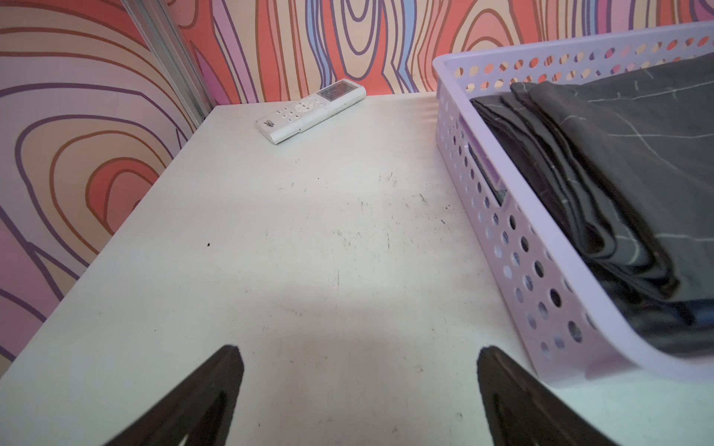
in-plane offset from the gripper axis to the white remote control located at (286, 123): 9.1 cm to the left, 4.6 cm up
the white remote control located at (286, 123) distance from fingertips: 29.9 cm
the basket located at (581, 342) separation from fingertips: 9.7 cm
